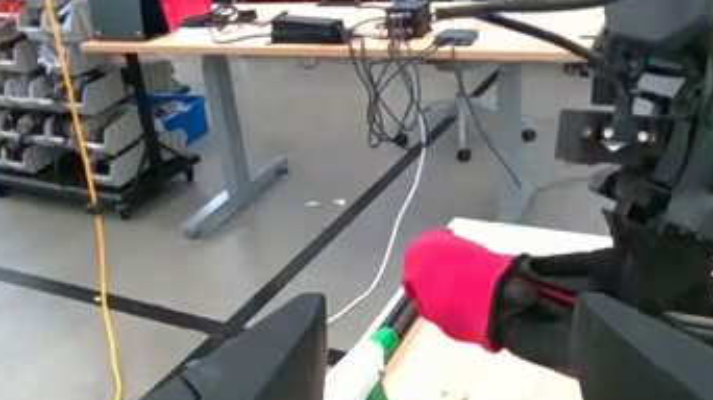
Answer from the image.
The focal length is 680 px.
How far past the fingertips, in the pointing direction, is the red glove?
0.284m
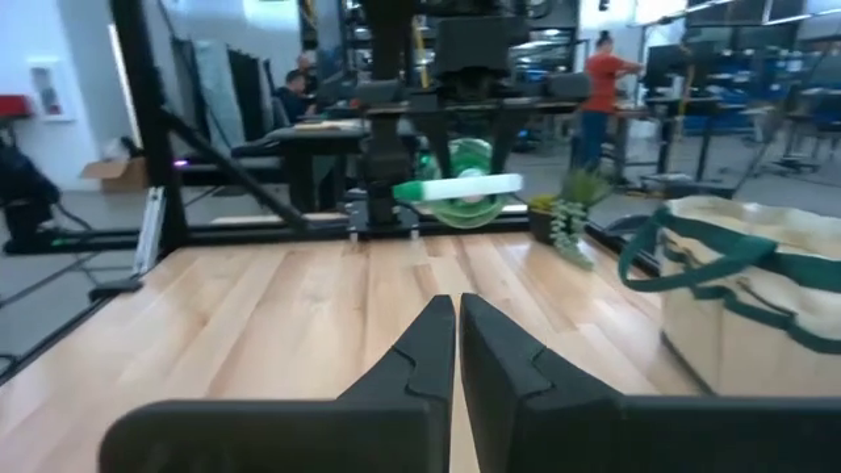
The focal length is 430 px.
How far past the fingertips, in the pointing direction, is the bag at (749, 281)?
0.165m
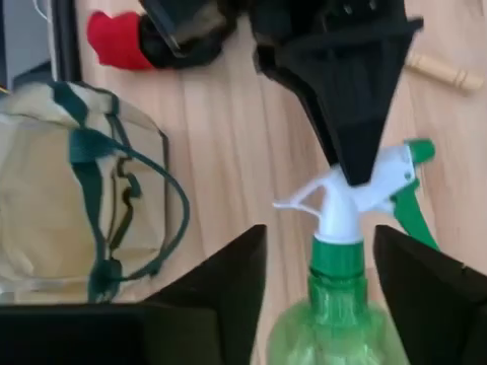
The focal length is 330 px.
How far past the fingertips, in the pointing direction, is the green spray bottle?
0.034m
